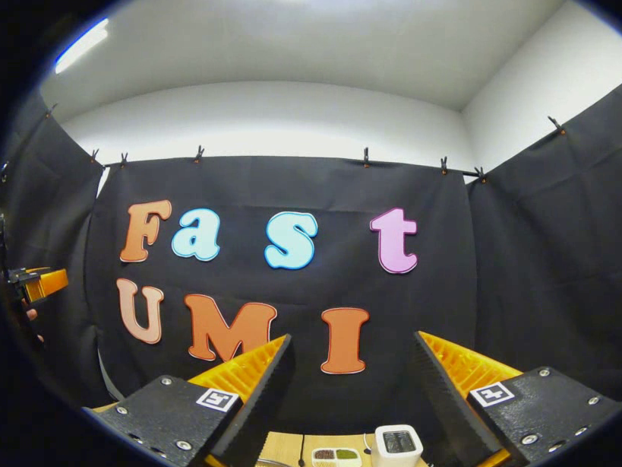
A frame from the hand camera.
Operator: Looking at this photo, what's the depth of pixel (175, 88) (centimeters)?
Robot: It's 174 cm away.
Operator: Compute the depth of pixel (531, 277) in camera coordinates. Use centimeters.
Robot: Depth: 55 cm.
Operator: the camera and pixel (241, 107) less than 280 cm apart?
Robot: Yep
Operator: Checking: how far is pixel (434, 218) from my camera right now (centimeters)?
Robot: 82 cm or so.
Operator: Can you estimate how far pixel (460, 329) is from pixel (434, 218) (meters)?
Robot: Roughly 0.49 m.
